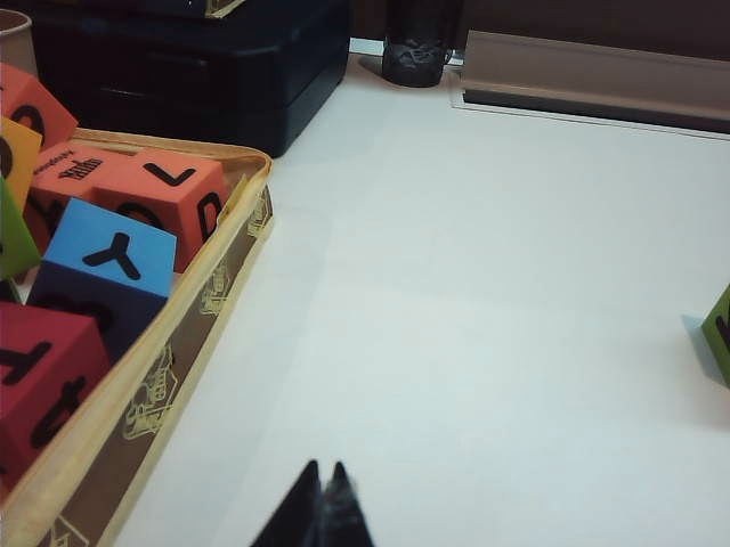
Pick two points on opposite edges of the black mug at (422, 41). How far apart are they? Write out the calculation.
Physical size ≈ 7.7 cm
Edge pixels: (385, 39), (450, 44)
Apparent size = √((450 − 385)² + (44 − 39)²) = 65 px
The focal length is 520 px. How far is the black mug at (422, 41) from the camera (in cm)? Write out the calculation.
Distance = focal length × physical size ÷ apparent size = 520 × 7.7 ÷ 65 = 61.6 cm
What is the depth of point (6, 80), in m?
0.301
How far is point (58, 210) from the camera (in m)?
0.283
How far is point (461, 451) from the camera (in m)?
0.235
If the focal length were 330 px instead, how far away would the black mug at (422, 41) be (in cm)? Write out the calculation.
Distance = focal length × physical size ÷ apparent size = 330 × 7.7 ÷ 65 = 39.1 cm
